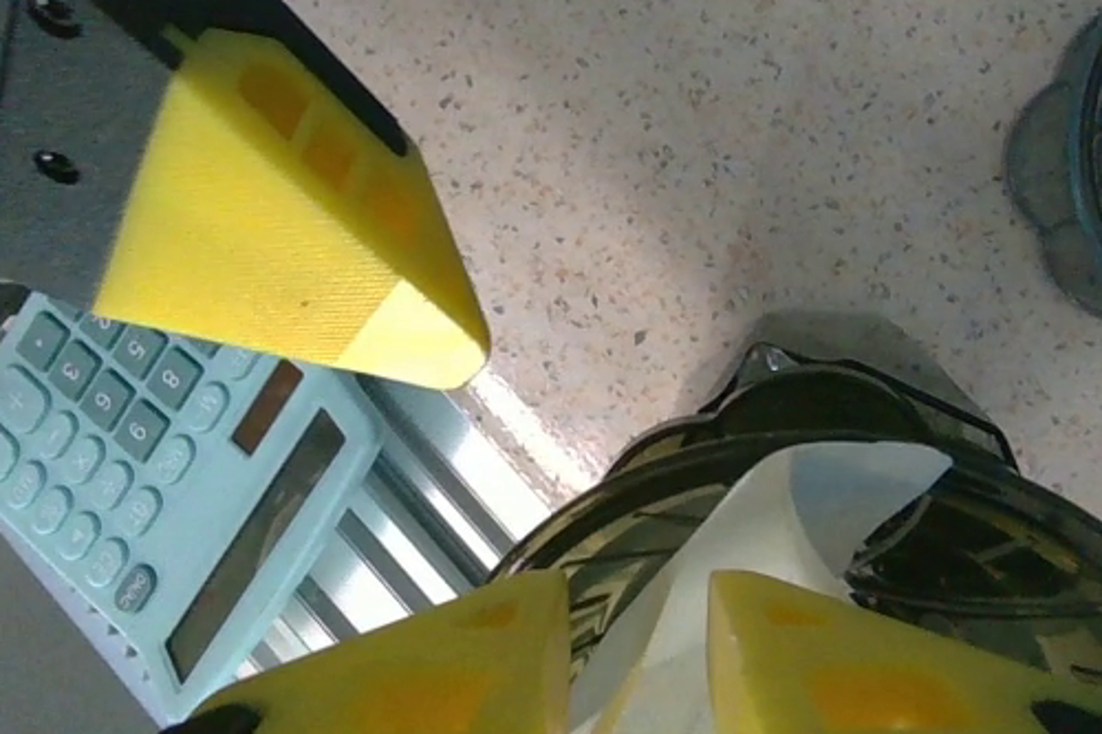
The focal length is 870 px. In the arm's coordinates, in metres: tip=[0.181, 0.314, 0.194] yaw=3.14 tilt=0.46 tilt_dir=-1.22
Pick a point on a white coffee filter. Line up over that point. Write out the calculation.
White coffee filter: pixel (765, 516)
Spot straight below the gripper: (637, 613)
Error right in the image ≈ 0.014 m
Error up in the image ≈ 0.010 m
Image right, in the arm's axes = (cos(yaw), sin(yaw)) = (cos(3.14), sin(3.14)) = (-1.000, 0.002)
Image up, in the arm's axes = (-sin(yaw), cos(yaw)) = (-0.002, -1.000)
Move = error right · image right + error up · image up = 0.014 · (-1.000, 0.002) + 0.010 · (-0.002, -1.000) = (-0.014, -0.010) m
Target = tip + move = (0.181, 0.314) + (-0.014, -0.010) = (0.167, 0.304) m
Distance to move = √((-0.014)² + (-0.010)²) = 0.017 m
Already lined up (within 0.02 m)? 0.017 < 0.02, so yes
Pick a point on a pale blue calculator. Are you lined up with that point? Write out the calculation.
Pale blue calculator: pixel (126, 461)
Spot straight below the gripper: (637, 613)
Error right in the image ≈ -0.201 m
Error up in the image ≈ -0.027 m, ignoring height (the point only appears above the landing spot because of the viewpoint)
Image right, in the arm's axes = (cos(yaw), sin(yaw)) = (cos(3.14), sin(3.14)) = (-1.000, 0.002)
Image up, in the arm's axes = (-sin(yaw), cos(yaw)) = (-0.002, -1.000)
Move = error right · image right + error up · image up = -0.201 · (-1.000, 0.002) + (-0.027) · (-0.002, -1.000) = (0.201, 0.027) m
Target = tip + move = (0.181, 0.314) + (0.201, 0.027) = (0.382, 0.341) m
Distance to move = √(0.201² + 0.027²) = 0.203 m
Lined up (within 0.02 m)? 0.203 ≥ 0.02, so no
